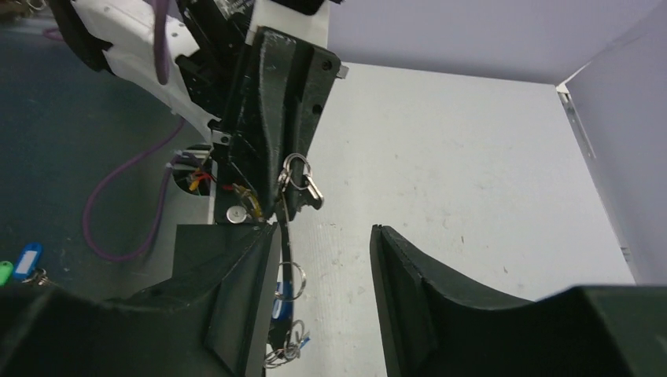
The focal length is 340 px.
Prompt: Tell me how far into the scene the surface at [193, 195] sits, measured from the camera. Round it. Spell it out.
Response: Fifty-four centimetres.

Prompt: What's the z-distance of the surface at [241, 122] from the camera? Round it. Spell it out.
Response: Twenty-five centimetres.

Prompt: Let me know the depth of the surface at [167, 236]. Round it. Spell it out.
Response: Fifty-one centimetres.

Prompt: What's the spatial distance between the surface at [193, 255] and the surface at [241, 122]? Round it. Spell it out.
Response: Thirty-two centimetres.

Prompt: Estimate depth: the surface at [193, 255]. Round it. Spell it out.
Response: Fifty centimetres.

Prompt: Checking: how far is the surface at [366, 57] from my camera right now? Round it. Spell it out.
Response: Seventy-five centimetres.

Prompt: From the surface at [193, 195], how far is the surface at [158, 34]? Round it. Spell it out.
Response: Twenty-five centimetres.

